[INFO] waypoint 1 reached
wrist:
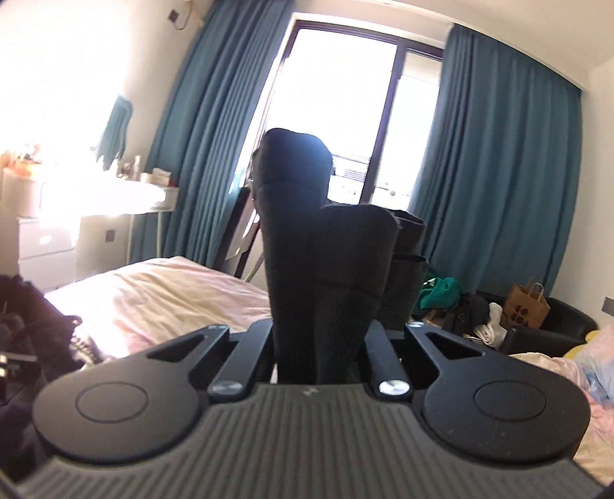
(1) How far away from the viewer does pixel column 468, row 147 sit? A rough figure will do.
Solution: about 1.6 m
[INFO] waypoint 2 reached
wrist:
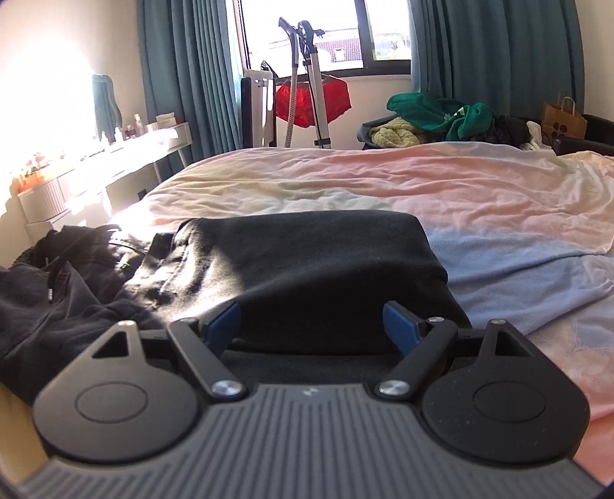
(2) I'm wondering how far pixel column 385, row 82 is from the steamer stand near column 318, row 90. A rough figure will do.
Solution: about 0.7 m
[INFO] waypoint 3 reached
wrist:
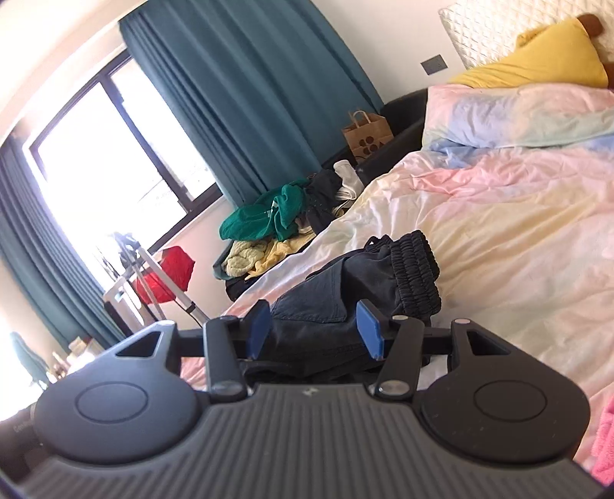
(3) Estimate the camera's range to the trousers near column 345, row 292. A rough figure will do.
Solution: about 0.4 m
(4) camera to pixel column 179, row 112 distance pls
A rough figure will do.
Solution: about 1.5 m
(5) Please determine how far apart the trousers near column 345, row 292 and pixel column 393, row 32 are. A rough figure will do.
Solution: about 1.6 m
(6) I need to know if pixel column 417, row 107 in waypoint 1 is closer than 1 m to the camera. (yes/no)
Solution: no
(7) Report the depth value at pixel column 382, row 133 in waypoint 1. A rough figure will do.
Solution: about 1.9 m
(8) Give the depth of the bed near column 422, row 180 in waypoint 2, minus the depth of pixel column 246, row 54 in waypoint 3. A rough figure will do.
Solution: -1.1 m
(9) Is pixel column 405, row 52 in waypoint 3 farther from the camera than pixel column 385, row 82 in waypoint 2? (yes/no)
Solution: no
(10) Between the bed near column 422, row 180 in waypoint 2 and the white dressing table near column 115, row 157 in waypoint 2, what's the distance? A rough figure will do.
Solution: about 1.4 m
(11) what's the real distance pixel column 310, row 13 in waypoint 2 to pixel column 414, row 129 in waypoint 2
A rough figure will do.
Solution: about 1.2 m
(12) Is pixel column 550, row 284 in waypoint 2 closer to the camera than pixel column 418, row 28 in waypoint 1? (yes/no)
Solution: yes
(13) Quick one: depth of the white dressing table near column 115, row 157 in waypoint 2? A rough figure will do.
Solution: about 1.2 m
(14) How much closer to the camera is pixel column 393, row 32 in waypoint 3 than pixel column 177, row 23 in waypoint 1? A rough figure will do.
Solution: 0.3 m
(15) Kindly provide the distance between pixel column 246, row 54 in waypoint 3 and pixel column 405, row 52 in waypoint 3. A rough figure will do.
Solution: about 1.0 m
